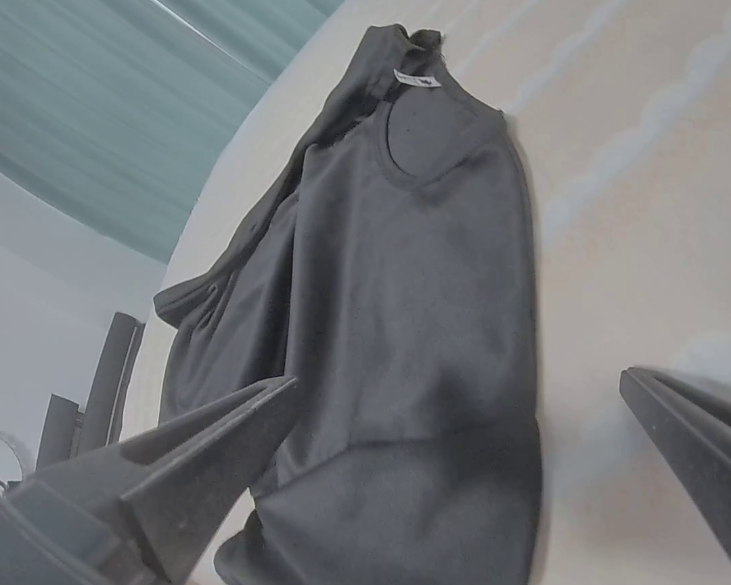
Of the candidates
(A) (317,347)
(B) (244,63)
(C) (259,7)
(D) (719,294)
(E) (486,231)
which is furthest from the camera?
(B) (244,63)

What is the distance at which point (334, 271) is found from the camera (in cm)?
22.7

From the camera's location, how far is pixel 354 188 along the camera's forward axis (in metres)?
0.251

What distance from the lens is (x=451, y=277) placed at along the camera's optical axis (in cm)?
14.7

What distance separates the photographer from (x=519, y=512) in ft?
0.301

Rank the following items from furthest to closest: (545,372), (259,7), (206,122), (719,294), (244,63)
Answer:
(206,122) → (244,63) → (259,7) → (545,372) → (719,294)

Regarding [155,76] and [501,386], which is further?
[155,76]

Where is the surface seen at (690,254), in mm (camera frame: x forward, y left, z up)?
(73, -92, 6)

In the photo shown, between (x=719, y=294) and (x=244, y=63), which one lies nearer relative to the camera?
(x=719, y=294)

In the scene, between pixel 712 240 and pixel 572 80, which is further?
pixel 572 80

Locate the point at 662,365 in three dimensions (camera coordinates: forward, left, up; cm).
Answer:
(7.5, -7.8, -2.5)

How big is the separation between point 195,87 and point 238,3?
18.60 inches

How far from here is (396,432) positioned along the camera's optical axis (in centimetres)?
13.9

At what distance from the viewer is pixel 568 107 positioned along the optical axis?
0.123 metres

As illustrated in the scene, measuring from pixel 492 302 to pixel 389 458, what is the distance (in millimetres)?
72

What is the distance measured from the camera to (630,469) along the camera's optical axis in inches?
2.98

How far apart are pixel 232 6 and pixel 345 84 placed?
59.12 inches

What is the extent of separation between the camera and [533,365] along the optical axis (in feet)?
0.349

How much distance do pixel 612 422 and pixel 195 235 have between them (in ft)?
3.211

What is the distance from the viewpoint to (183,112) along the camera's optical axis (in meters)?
1.605

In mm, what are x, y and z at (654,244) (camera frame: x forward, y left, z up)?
(83, -87, 10)

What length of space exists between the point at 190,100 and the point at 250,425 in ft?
6.428

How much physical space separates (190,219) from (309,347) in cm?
119.1
